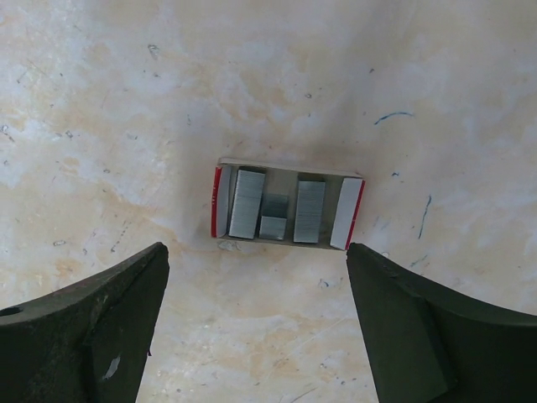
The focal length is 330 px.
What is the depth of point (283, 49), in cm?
13.7
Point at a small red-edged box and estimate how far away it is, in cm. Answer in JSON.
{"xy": [344, 186], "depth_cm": 15.3}
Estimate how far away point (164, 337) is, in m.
0.192
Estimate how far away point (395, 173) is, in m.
0.159
